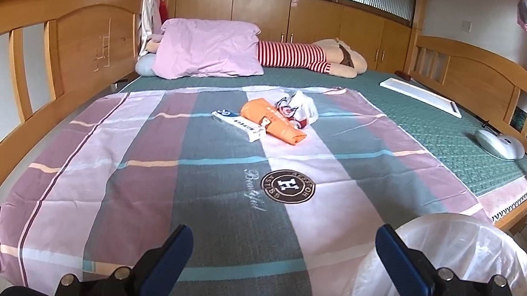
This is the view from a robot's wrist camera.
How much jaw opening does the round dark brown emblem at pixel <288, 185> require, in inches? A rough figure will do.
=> Close to 3 inches.
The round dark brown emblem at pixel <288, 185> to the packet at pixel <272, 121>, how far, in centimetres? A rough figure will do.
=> Roughly 16 centimetres in a straight line.
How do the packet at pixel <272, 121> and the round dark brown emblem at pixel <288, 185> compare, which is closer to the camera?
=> The round dark brown emblem is nearer the lens.
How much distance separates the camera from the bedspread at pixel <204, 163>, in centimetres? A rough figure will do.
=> Roughly 37 centimetres.
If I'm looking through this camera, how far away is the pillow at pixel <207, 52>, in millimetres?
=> It's 854 millimetres away.
